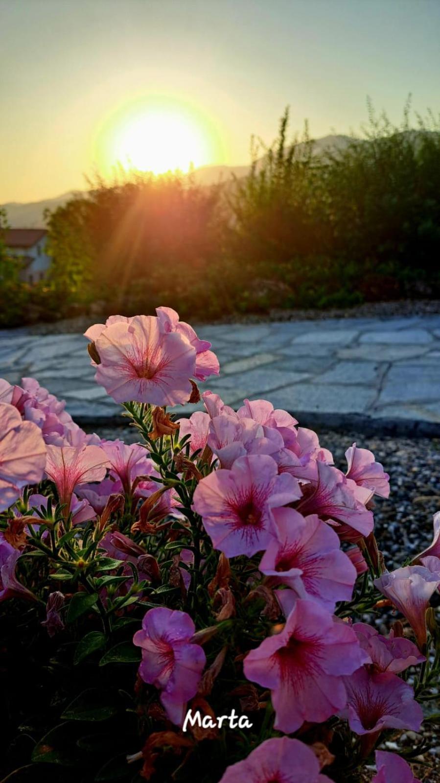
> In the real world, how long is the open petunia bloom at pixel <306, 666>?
64 millimeters
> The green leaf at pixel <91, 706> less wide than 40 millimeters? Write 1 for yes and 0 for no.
1
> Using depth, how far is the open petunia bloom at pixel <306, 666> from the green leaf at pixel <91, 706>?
142 millimeters
